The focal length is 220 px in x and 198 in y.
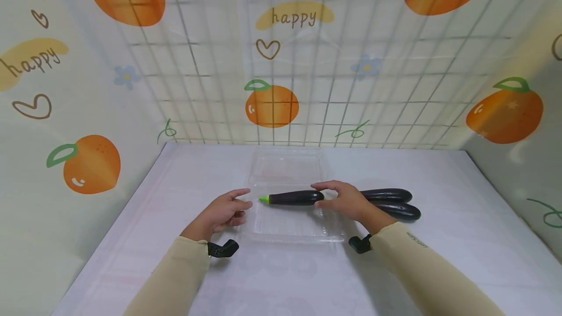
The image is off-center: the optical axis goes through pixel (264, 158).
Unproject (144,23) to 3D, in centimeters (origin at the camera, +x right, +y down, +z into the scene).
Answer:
(-27.2, -34.1, 49.4)

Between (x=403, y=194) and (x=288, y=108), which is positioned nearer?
(x=403, y=194)

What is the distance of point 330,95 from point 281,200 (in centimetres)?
33.6

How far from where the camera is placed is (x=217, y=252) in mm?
410

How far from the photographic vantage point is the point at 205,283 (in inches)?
17.44

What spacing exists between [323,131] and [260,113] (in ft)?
0.693

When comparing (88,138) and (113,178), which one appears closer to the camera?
(88,138)

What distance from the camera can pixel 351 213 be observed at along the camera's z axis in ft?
1.445

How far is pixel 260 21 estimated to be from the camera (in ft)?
1.522

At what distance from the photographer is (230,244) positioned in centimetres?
42.7

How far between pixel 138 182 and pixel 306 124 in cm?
55.9

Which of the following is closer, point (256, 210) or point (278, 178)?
point (256, 210)

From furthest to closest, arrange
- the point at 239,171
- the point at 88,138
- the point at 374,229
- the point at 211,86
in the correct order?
the point at 239,171
the point at 211,86
the point at 88,138
the point at 374,229

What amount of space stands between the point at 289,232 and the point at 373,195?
24.1cm

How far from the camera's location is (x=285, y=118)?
0.665 m

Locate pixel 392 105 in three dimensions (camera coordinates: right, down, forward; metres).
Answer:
(0.351, -0.161, 0.597)

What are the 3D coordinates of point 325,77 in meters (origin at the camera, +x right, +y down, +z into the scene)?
(0.153, -0.226, 0.548)

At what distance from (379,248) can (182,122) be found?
66.6 cm

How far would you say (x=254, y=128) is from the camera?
71.2 centimetres

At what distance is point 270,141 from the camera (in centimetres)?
75.9

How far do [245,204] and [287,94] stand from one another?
34.6 cm

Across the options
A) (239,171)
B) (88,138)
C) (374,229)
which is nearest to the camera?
(374,229)

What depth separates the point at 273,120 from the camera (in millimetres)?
677
